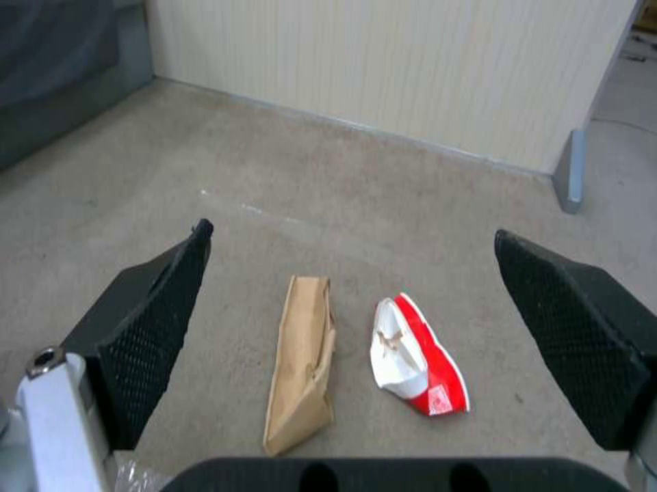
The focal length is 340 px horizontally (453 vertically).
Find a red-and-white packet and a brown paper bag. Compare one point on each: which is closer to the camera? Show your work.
Red-and-white packet: at (414, 366), depth ≈ 43.2 cm
Brown paper bag: at (300, 408), depth ≈ 37.5 cm
Compare the depths: 37.5 < 43.2
Closer to the camera: brown paper bag
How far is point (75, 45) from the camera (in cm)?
73.2
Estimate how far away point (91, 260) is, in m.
0.557
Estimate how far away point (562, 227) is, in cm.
77.3
